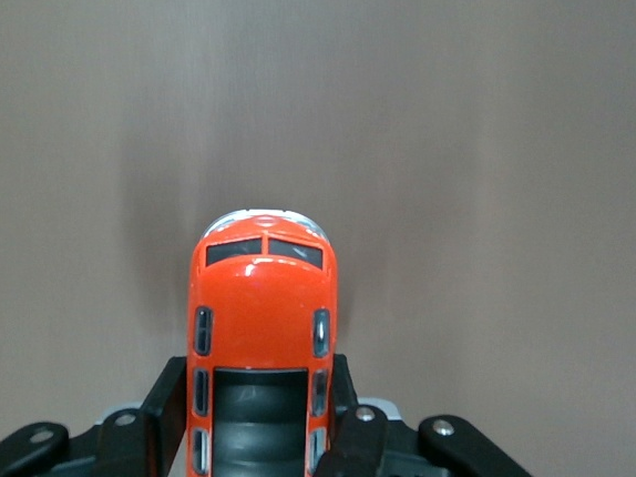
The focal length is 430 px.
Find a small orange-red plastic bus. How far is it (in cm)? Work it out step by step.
Location: (263, 300)
Opposite edges: (188, 343), (335, 343)
Apparent span = 335 - 188 = 147 px
Actual span ≈ 4.3 cm
Distance = focal length · actual span / apparent span = 430 · 4.3 / 147 = 12.6 cm
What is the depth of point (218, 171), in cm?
16.5
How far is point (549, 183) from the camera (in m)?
0.173
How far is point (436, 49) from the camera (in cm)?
16.9
